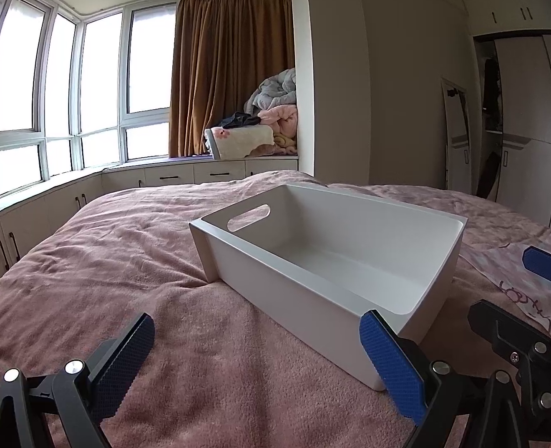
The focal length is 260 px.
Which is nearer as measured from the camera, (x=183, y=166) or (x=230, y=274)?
(x=230, y=274)

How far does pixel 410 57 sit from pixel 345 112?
2.878 ft

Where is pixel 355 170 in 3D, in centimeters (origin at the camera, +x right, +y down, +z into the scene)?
(50.3, -33.6, 153.2)

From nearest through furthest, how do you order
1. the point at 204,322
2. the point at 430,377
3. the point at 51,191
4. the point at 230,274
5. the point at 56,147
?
1. the point at 430,377
2. the point at 204,322
3. the point at 230,274
4. the point at 51,191
5. the point at 56,147

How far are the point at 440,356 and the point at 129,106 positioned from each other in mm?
2630

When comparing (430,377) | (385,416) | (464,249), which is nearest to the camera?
(430,377)

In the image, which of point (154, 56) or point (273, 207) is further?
point (154, 56)

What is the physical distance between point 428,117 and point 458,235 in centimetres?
195.0

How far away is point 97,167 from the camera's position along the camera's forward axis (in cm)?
197.1

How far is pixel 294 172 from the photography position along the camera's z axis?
832mm

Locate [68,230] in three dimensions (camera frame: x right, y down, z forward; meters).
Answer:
(-0.523, 0.007, 0.494)

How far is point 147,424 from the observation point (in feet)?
0.460

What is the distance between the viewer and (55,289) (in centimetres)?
27.7

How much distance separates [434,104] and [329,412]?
219.1cm

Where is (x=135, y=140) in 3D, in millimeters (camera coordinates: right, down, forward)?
(-1293, -815, 2067)

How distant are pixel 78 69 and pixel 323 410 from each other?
3008mm

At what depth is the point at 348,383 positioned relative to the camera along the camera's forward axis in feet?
0.594

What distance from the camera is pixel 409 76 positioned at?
1.500 m

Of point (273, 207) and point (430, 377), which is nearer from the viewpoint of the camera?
point (430, 377)

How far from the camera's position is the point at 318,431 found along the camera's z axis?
5.56 inches

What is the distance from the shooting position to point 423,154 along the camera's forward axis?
5.553ft

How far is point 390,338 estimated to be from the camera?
8.5cm

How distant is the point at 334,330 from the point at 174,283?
0.777 ft
